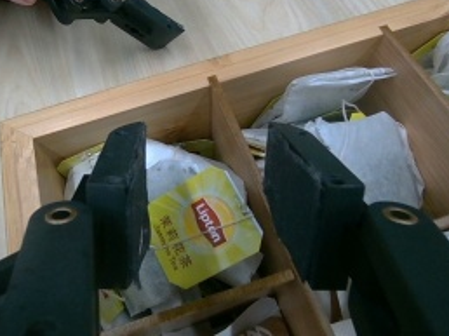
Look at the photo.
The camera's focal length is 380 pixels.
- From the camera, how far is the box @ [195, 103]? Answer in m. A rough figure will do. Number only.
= 0.14
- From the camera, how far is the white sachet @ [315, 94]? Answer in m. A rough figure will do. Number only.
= 0.14
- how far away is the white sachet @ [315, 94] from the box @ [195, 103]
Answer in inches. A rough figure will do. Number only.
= 2
